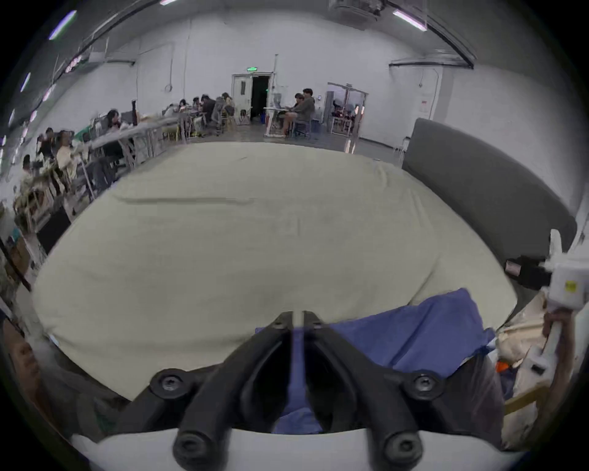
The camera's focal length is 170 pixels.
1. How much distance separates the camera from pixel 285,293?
12.0 inches.
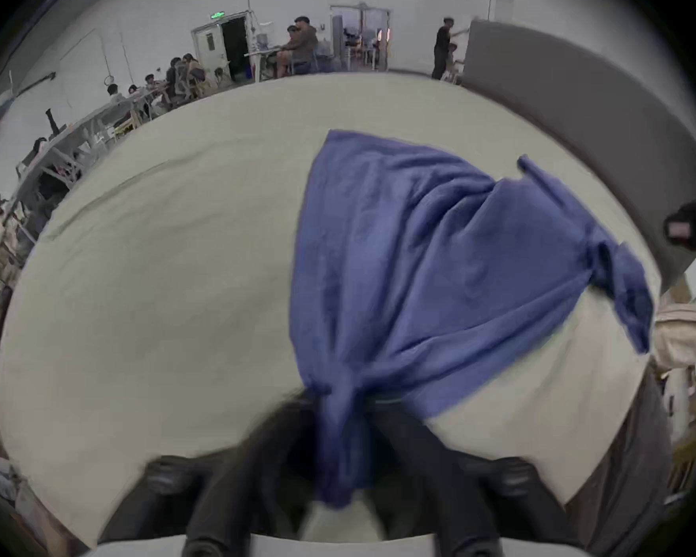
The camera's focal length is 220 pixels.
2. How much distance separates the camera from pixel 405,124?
13.3 inches.
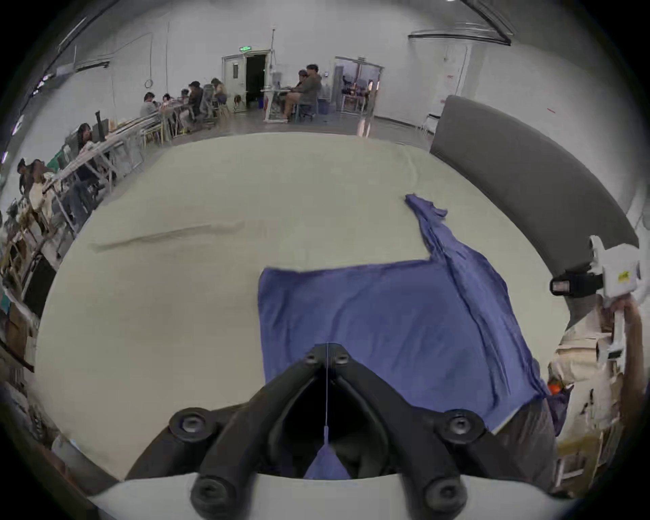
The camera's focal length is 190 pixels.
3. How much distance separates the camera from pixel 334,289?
12.7 inches.
